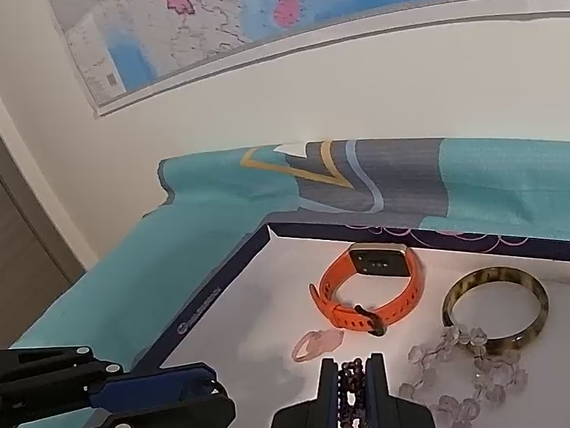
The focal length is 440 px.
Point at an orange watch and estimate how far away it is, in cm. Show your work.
Location: (363, 258)
Edges: (334, 324), (410, 248)
Size in the image = √((410 - 334)² + (324 - 248)²) = 107 px
True size ≈ 6.7 cm
Distance = focal length · true size / size in the image = 440 · 6.7 / 107 = 27.6 cm
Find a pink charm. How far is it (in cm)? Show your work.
Location: (315, 344)
Edges: (291, 354), (342, 330)
Size in the image = √((342 - 291)² + (354 - 330)²) = 56 px
True size ≈ 3.5 cm
Distance = focal length · true size / size in the image = 440 · 3.5 / 56 = 27.5 cm
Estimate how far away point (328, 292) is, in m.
0.288
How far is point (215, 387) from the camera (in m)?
0.188
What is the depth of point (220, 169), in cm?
49.7
